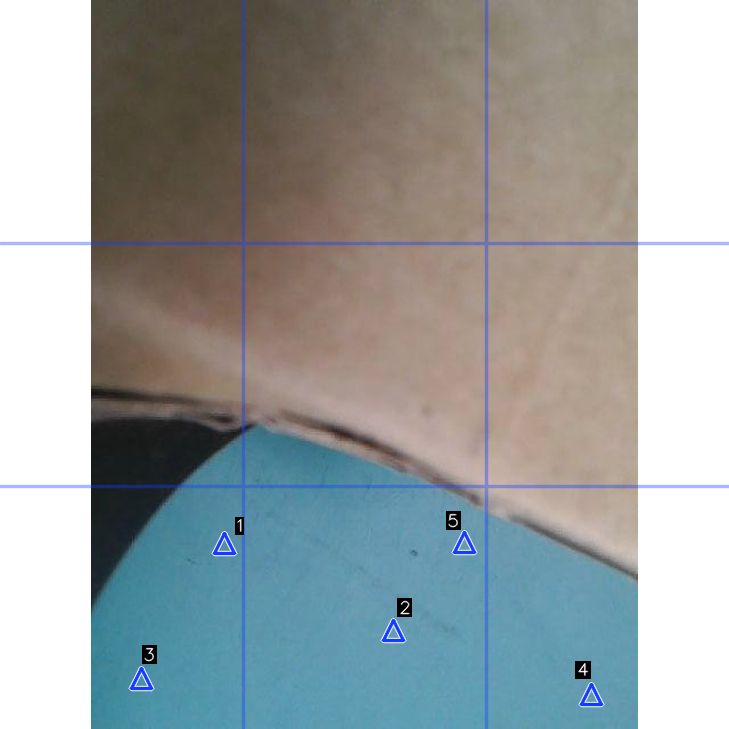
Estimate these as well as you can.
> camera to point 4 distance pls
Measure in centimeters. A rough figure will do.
26
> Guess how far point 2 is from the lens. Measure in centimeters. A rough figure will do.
26
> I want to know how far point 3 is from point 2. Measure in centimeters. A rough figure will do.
12
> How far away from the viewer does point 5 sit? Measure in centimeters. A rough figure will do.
27
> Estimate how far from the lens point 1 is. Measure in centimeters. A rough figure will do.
27
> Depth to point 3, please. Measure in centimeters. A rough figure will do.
26
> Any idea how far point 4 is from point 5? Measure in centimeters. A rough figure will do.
9
